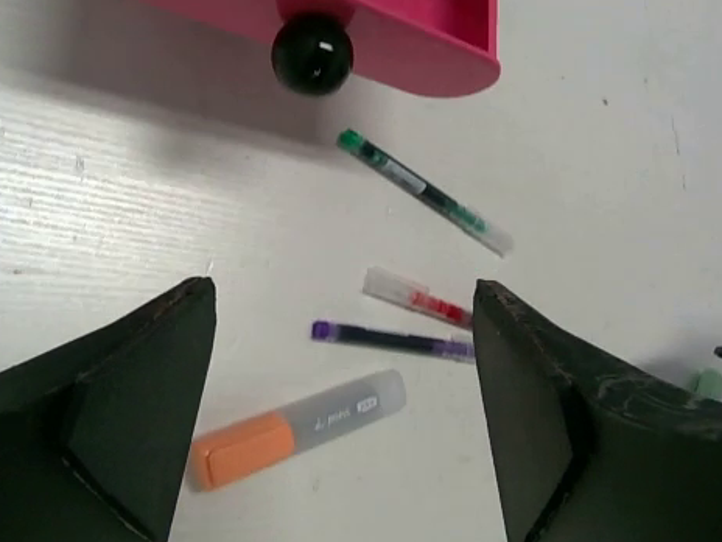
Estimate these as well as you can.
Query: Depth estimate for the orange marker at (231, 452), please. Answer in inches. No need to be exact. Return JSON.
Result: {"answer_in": 11}
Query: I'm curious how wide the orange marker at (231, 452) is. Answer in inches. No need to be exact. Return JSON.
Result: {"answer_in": 1}
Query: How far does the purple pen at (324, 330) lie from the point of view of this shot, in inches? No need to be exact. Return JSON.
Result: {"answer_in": 12}
